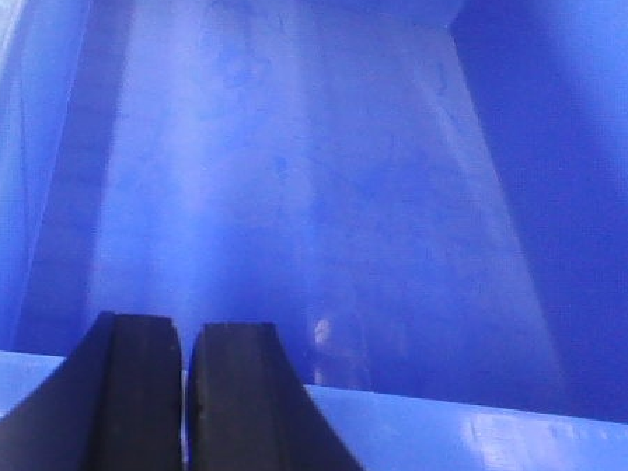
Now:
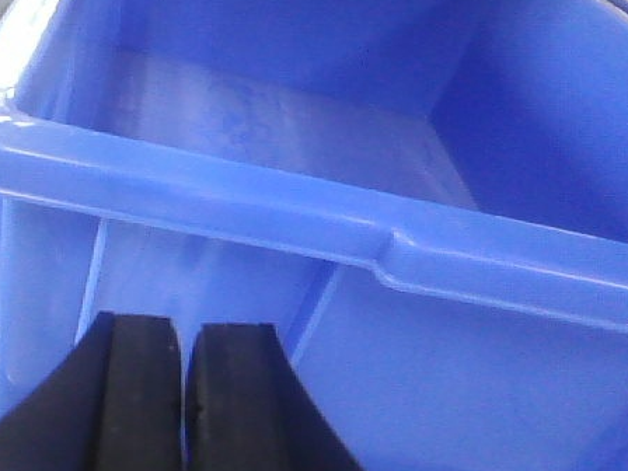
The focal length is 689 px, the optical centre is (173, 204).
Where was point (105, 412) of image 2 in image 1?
on the gripper
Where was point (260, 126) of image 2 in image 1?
[258, 60]
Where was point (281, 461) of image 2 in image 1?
on the gripper
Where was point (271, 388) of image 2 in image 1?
on the gripper
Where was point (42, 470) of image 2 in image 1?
on the gripper
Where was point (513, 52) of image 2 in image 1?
out of view
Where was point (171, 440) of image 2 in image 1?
on the gripper
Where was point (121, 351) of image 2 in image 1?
on the gripper
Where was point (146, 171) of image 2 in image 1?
hidden
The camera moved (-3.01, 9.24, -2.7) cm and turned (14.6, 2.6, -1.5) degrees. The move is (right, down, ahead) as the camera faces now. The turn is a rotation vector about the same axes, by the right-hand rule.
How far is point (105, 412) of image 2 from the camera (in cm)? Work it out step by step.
Match in image 1: it moves with the camera, so can't triangulate
Depth ≈ 8.9 cm
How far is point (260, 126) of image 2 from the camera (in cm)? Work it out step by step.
Match in image 1: (258, 60)
Lens distortion: small
Corrected for the turn = (258, 60) rotated by (-14.6, -2.6, 1.5) degrees = (226, 240)
Disparity in y = 240 − 126 = 114 px
Pixels from centre = 240 − 204 = 36 px
Depth = (focal length × move down − pixels from centre × move ahead) ÷ disparity = (689 × 9.24 − 36 × (-2.7)) ÷ 114 = (6366.36 − (-97.2)) ÷ 114 = 6463.56 ÷ 114 = 56.7 cm
